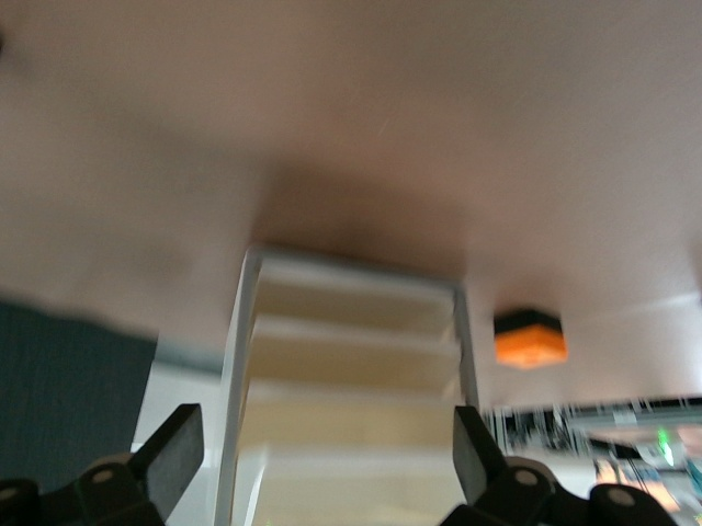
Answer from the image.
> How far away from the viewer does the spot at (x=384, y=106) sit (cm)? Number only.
29.9
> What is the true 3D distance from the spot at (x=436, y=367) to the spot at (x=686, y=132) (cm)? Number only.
32.8
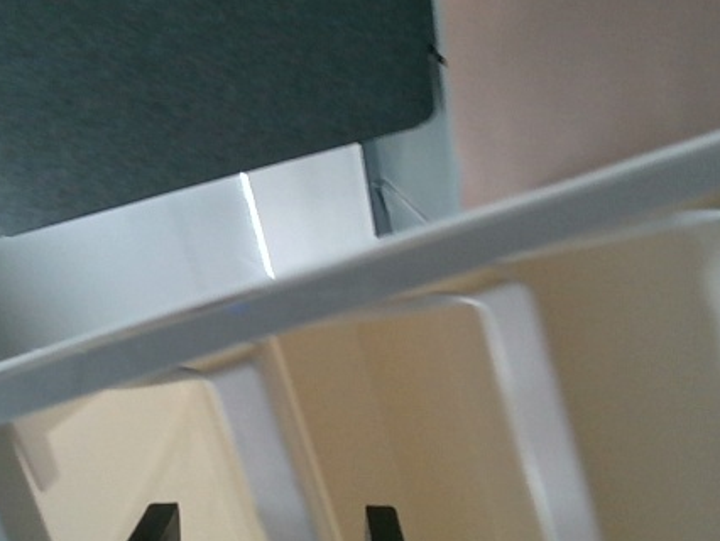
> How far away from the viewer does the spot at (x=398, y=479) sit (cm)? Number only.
27.2
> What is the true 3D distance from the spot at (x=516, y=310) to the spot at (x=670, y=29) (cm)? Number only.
22.7
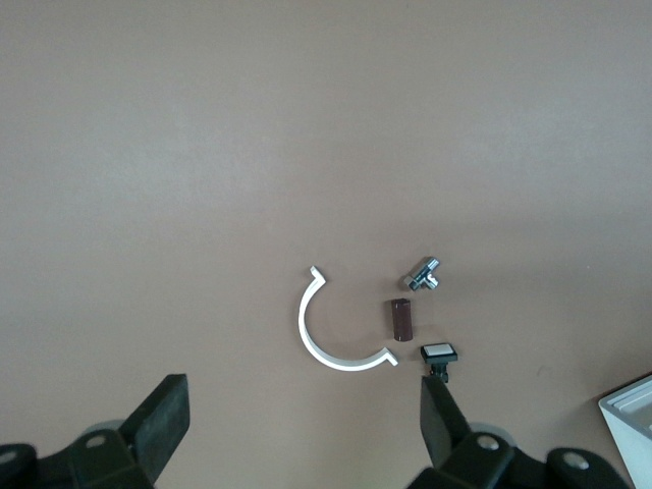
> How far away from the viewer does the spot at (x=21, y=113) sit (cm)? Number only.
56.2
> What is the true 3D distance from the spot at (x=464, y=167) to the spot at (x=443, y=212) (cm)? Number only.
7.3
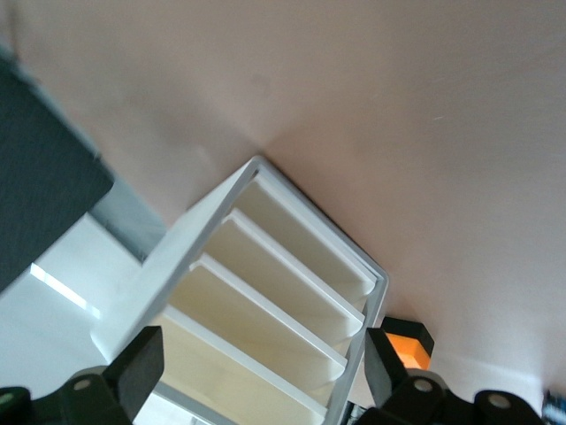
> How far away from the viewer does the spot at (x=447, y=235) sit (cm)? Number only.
40.3
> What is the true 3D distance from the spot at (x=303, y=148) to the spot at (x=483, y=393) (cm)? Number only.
33.8
